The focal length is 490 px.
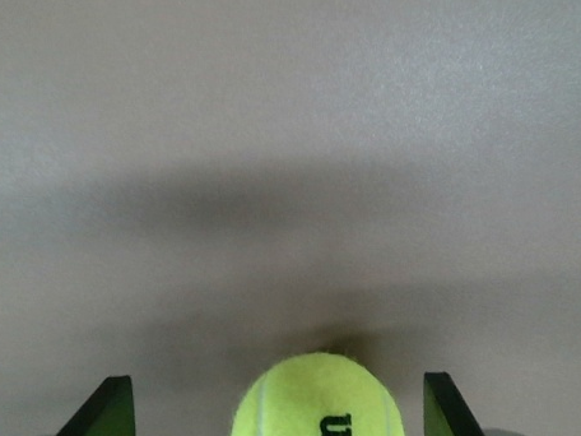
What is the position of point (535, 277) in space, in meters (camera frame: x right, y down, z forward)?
(0.103, 0.025, 0.203)

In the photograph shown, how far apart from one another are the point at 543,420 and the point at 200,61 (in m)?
0.213

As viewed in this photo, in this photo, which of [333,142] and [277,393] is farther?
[333,142]

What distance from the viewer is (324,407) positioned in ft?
0.555

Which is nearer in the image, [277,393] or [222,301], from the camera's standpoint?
[277,393]

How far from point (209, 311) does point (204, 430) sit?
5.7 centimetres

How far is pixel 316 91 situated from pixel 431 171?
0.058m

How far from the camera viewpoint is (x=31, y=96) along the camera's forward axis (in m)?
0.216

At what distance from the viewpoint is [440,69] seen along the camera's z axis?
195 mm

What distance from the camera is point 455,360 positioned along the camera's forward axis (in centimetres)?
21.2

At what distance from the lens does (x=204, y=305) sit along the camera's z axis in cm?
22.1

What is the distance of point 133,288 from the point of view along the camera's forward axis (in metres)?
0.224

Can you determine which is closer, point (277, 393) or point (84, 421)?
point (84, 421)

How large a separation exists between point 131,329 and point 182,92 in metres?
0.108

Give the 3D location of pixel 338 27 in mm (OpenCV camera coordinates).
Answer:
(19, -77, 197)

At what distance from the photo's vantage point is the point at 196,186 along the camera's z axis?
0.214 meters

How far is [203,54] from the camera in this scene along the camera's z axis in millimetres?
205

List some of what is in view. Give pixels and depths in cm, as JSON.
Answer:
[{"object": "tennis ball", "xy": [316, 430], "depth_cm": 16.6}]
